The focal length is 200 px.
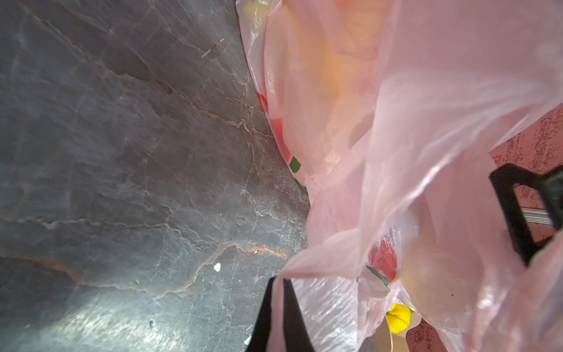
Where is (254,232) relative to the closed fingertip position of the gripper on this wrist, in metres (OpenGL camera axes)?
(-0.022, 0.002, -0.085)

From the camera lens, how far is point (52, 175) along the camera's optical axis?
0.09m

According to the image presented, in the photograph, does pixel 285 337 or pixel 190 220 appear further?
pixel 190 220

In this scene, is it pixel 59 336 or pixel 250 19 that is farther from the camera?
pixel 250 19

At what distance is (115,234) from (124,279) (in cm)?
2.5

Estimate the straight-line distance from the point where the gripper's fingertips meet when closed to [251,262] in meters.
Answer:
0.09

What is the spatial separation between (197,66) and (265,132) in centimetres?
7.2

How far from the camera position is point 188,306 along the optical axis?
14.0 cm

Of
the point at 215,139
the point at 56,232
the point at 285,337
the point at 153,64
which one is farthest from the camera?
the point at 215,139

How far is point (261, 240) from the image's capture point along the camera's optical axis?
0.19 metres

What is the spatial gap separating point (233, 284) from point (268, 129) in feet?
0.43

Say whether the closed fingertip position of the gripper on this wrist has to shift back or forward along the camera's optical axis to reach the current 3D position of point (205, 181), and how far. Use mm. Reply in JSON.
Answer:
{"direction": "forward", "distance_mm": 51}

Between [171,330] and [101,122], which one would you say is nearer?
[101,122]

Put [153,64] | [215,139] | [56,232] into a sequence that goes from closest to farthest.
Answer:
1. [56,232]
2. [153,64]
3. [215,139]

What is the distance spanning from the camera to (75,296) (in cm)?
10.0

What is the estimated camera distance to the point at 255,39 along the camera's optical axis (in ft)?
0.54

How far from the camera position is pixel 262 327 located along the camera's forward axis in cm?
6.6

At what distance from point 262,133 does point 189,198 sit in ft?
0.27

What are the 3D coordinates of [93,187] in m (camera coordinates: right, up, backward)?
(-0.097, -0.006, -0.103)

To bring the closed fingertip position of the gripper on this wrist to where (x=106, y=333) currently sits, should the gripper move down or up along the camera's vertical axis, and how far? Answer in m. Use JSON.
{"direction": "down", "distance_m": 0.031}

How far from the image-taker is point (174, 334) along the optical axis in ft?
0.44

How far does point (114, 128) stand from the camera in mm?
108

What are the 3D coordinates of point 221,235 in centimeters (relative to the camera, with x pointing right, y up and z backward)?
(-4.6, -4.5, -15.6)

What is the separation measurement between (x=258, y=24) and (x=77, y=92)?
0.425ft

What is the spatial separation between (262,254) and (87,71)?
0.17 m

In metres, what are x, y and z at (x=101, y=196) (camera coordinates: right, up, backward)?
(-0.095, -0.011, -0.105)

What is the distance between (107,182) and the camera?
10.7 cm
